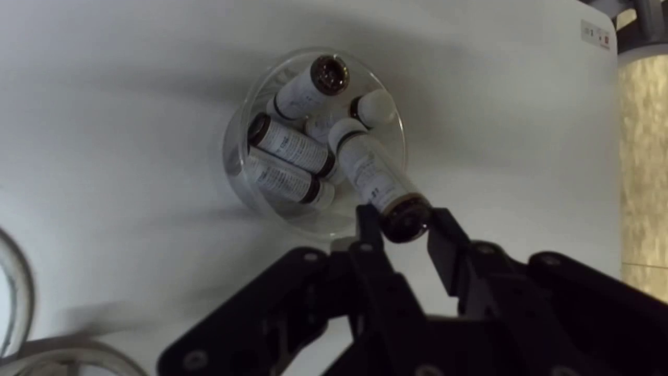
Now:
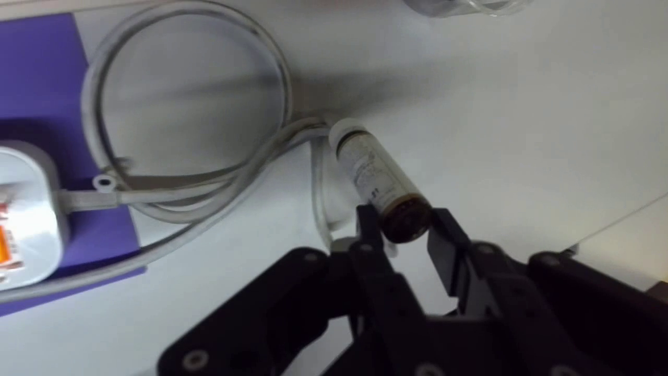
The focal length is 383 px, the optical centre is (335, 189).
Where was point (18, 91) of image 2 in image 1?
out of view
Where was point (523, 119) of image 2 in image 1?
hidden
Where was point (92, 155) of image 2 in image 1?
out of view
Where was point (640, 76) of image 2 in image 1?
hidden
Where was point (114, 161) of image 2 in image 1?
out of view
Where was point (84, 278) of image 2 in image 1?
out of view
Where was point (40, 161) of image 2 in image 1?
out of view
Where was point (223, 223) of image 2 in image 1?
out of view
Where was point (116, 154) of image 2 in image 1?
out of view
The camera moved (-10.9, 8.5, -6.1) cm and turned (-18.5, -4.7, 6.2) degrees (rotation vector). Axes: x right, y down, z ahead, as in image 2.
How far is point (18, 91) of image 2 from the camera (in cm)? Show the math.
Same point in image 1: out of view, so can't triangulate
Estimated depth ≈ 21.5 cm
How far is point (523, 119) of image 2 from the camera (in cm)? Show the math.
Same point in image 1: hidden, so can't triangulate
Estimated depth ≈ 43.7 cm
